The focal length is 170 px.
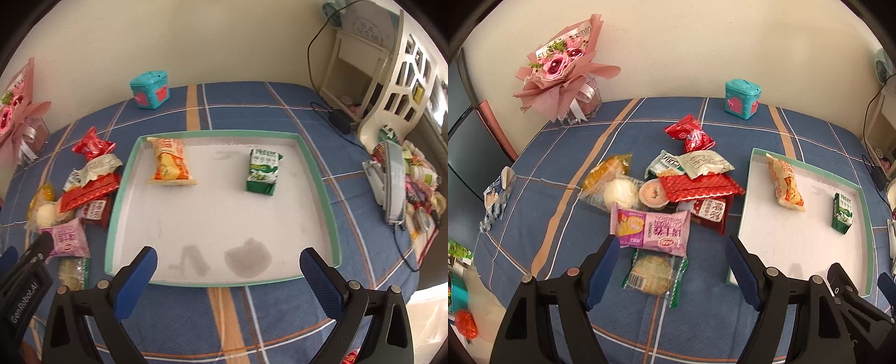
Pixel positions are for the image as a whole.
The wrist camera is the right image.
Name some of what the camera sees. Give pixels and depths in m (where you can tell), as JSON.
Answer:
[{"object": "pink packet", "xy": [654, 232], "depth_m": 0.206}, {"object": "teal tin box", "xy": [742, 97], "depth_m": 0.336}, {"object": "red flat packet", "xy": [700, 186], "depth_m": 0.241}, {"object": "crumpled wrapper", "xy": [497, 196]}, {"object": "yellow-wrapped bun", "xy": [607, 169], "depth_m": 0.264}, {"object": "clear vase", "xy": [593, 99]}]

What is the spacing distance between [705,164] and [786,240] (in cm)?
17.1

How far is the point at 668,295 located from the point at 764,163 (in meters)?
0.28

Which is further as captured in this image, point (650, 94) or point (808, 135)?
point (650, 94)

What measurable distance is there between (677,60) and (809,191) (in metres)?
0.50

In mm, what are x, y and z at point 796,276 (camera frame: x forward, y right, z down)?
(174, 177, 120)

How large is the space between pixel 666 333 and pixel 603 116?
1.839 feet

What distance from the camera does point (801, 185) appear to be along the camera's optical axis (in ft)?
0.83

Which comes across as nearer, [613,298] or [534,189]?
[613,298]

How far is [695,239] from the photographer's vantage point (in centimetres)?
23.4

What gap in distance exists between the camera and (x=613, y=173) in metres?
0.26

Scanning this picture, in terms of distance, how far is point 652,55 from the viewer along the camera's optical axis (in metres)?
0.41

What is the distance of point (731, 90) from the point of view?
340mm

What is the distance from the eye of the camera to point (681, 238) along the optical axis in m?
0.21

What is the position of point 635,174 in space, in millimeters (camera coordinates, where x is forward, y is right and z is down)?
(314, -66, -33)

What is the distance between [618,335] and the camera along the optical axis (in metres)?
0.16

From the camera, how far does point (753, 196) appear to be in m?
0.26

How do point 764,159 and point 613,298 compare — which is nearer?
point 613,298
